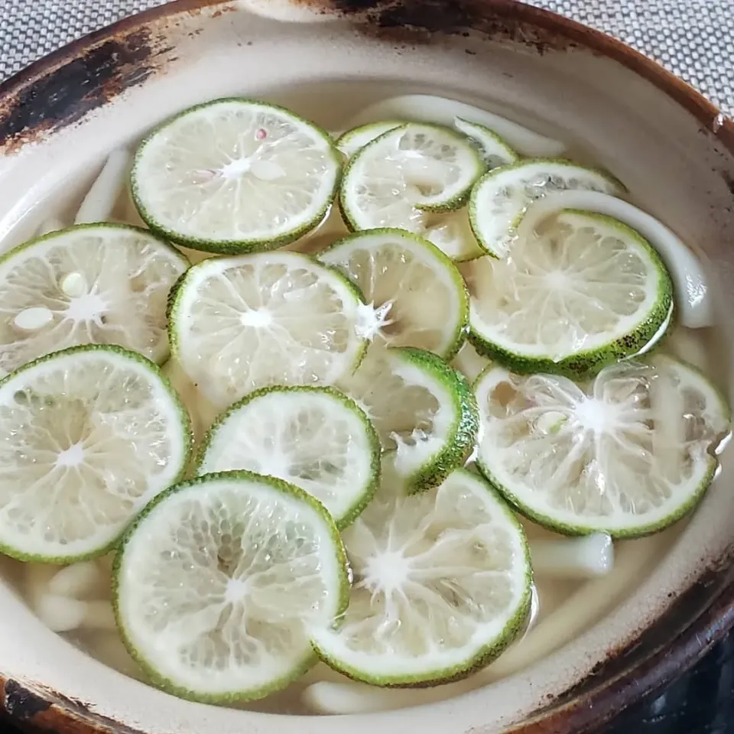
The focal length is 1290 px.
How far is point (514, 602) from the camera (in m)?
0.228
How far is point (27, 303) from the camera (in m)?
0.263
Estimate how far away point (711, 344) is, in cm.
26.1
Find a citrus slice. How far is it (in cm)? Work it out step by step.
Pixel: (228, 586)
Edges: (143, 667), (317, 501)
Size in pixels = sqrt((317 - 143)^2 + (667 - 501)^2) = 240 px
Real size ≈ 4.2 cm
Depth = focal length * real size / size in pixels = 1290 * 4.2 / 240 = 22.6 cm
